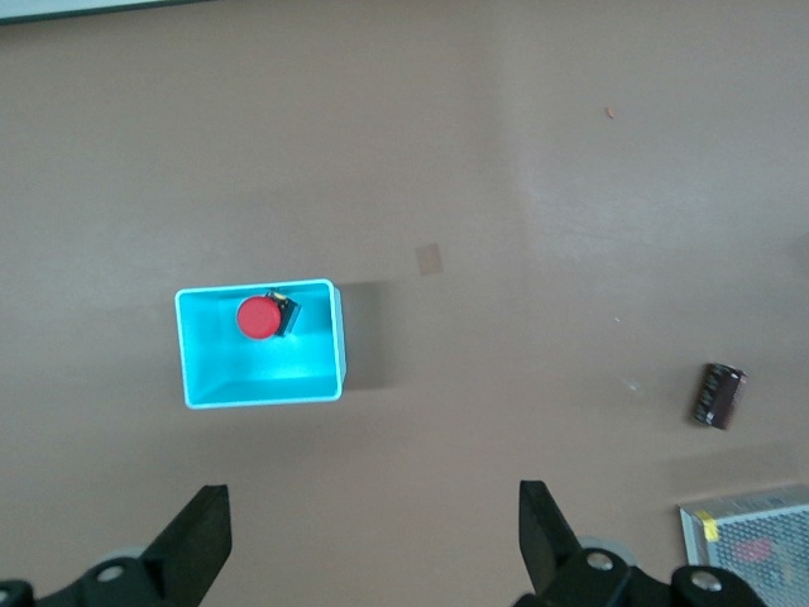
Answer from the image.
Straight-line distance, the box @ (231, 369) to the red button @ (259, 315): 11.4 centimeters.
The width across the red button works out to 3.7 centimeters.
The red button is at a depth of 42.6 centimeters.
